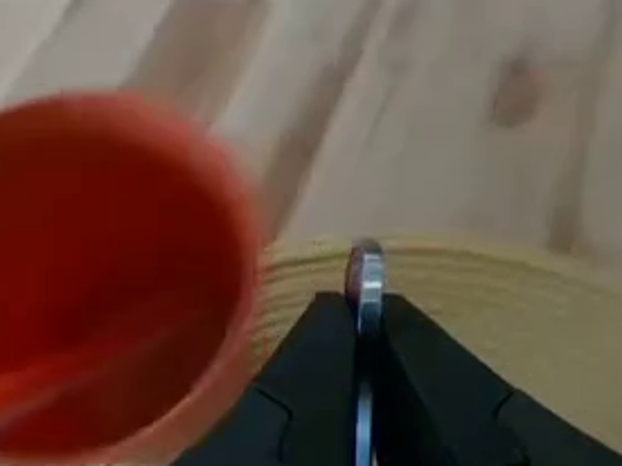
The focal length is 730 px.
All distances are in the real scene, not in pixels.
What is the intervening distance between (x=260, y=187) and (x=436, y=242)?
0.070 metres

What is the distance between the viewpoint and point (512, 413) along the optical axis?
70 millimetres

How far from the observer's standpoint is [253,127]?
0.965 ft

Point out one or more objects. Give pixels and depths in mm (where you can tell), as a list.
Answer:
- thin metal utensil (363, 275)
- red cup (61, 273): 204 mm

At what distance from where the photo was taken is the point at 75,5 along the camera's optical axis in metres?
0.324

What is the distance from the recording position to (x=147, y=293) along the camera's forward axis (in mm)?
218

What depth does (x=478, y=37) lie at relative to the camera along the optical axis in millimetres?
311

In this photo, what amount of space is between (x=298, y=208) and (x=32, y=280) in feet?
0.358

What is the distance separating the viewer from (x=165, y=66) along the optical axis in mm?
309

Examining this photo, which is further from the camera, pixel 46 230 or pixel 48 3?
pixel 48 3

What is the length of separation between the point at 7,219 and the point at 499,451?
15.6cm

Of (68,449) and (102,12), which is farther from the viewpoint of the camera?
(102,12)

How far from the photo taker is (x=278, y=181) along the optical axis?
0.283 m

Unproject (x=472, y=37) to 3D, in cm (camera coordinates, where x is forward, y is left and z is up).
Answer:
(31.1, -6.9, 8.4)

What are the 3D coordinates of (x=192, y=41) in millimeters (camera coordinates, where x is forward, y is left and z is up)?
(314, 51, 83)

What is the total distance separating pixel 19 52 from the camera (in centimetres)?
31.4

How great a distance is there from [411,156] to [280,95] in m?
0.060

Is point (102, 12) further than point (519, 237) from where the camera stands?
Yes
